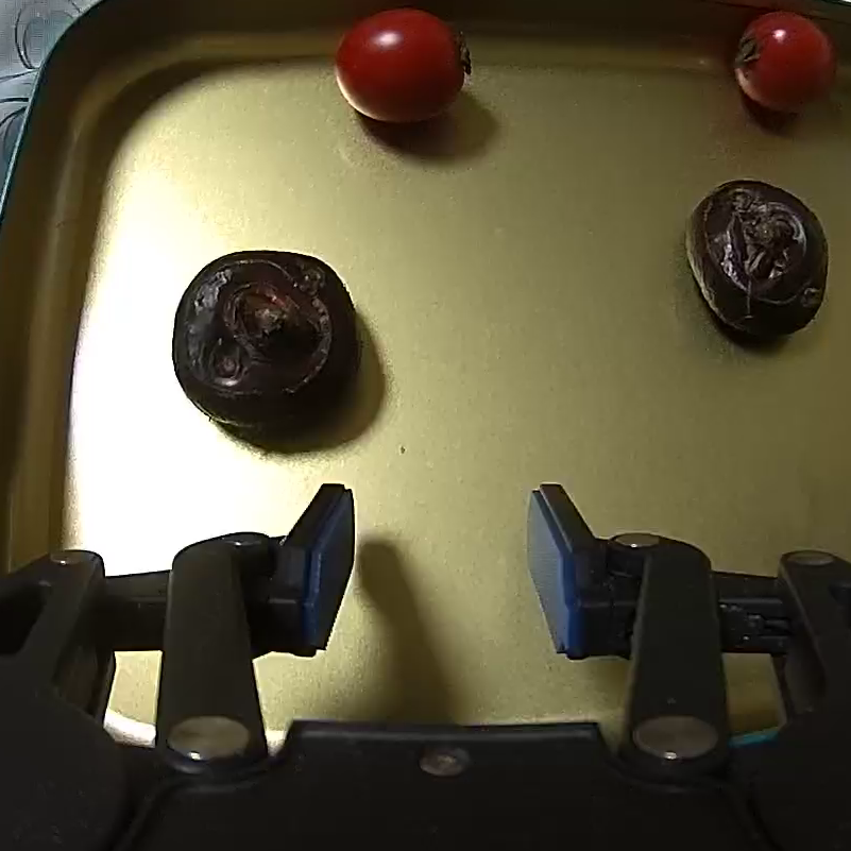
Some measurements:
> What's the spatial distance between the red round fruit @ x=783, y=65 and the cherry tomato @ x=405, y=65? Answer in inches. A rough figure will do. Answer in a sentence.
The Euclidean distance from the red round fruit @ x=783, y=65 to the cherry tomato @ x=405, y=65 measures 5 in.
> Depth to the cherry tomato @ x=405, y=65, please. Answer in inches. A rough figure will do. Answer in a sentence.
The camera sees the cherry tomato @ x=405, y=65 at a depth of 8 in.
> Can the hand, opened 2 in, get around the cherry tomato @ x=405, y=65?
Yes.
